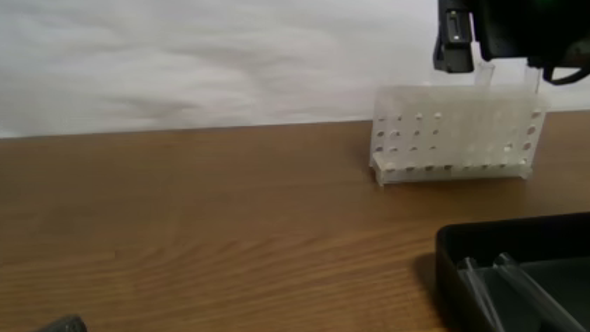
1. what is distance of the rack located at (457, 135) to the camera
about 18.7 inches
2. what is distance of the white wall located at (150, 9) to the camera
about 21.8 inches
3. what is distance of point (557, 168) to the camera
about 20.9 inches
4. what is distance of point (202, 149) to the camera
about 22.7 inches
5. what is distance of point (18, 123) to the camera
about 23.7 inches
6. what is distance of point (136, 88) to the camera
about 23.6 inches
